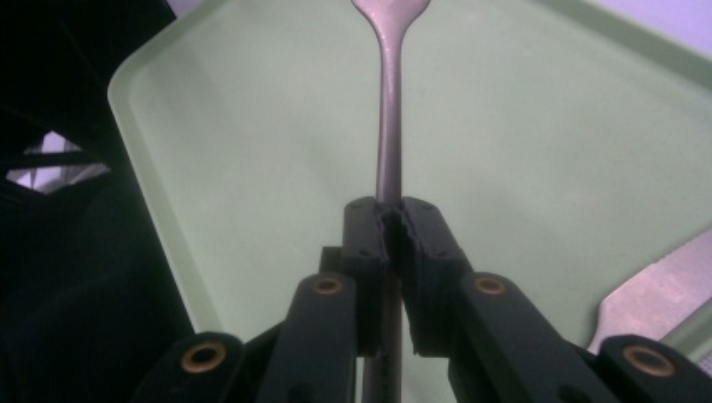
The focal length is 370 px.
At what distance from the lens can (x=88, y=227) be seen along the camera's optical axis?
0.922 feet

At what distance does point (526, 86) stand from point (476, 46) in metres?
0.042

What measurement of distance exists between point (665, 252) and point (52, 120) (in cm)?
51.1

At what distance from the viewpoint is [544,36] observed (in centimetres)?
20.1

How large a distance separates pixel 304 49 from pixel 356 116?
0.253ft

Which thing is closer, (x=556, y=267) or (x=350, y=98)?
(x=556, y=267)

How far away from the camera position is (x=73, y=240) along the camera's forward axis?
0.276 metres

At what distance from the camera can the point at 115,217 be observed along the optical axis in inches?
10.89

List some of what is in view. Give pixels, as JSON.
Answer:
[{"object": "handle", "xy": [387, 126]}]

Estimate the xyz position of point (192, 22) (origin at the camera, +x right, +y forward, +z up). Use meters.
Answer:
(-0.139, 0.309, 0.153)

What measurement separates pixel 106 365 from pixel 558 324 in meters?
0.234

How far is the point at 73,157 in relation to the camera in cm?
124.6

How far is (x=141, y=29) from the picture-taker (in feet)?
1.158

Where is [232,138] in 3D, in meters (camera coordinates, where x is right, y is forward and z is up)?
(-0.083, 0.247, 0.043)

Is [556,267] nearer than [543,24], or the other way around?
[556,267]

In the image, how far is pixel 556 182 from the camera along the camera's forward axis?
0.170 metres

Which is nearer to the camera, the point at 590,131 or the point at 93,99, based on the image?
the point at 590,131

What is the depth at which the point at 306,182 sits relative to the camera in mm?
215
